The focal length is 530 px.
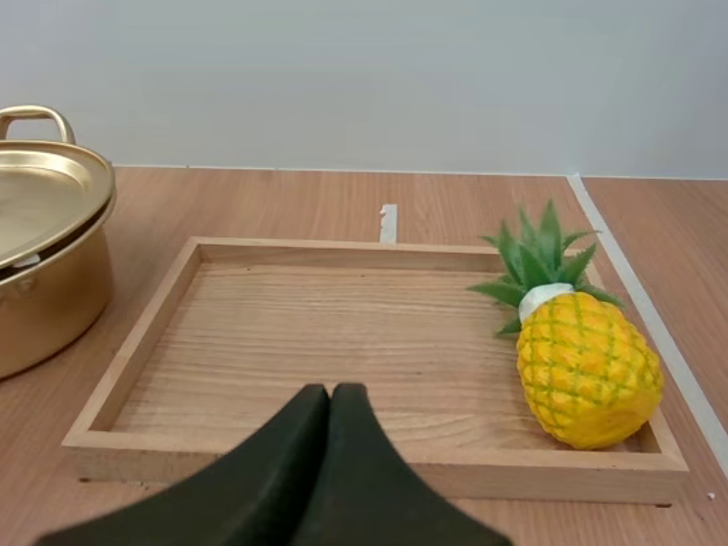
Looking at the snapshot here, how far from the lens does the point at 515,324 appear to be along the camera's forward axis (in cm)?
28.2

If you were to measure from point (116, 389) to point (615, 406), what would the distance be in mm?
221

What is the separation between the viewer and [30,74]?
0.444 m

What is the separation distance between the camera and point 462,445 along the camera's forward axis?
9.41 inches

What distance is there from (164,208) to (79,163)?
0.106 meters

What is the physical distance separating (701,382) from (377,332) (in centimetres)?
17.8

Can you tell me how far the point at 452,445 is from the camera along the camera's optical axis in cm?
23.9

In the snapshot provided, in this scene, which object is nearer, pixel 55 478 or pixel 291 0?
pixel 55 478

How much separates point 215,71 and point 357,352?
27.7cm

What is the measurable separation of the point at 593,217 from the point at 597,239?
3.3cm

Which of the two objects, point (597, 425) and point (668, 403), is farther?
point (668, 403)

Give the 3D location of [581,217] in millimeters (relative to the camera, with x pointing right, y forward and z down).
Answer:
(173, 412, -44)

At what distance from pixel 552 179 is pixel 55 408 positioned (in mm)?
405

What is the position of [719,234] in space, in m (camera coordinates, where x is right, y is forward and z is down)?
(0.272, 0.388, -0.030)

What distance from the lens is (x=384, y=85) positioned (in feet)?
1.404

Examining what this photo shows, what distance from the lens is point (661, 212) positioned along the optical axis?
0.415 metres

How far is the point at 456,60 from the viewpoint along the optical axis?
16.15 inches

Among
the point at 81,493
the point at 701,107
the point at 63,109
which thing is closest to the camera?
the point at 81,493

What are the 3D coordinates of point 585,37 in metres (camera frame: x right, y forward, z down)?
(0.170, 0.391, -0.181)

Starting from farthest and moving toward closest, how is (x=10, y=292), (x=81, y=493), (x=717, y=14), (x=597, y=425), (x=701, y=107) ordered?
(x=701, y=107), (x=717, y=14), (x=10, y=292), (x=81, y=493), (x=597, y=425)

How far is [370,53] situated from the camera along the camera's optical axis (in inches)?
16.23

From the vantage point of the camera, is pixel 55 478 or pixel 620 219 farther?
pixel 620 219

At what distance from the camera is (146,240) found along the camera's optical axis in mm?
395
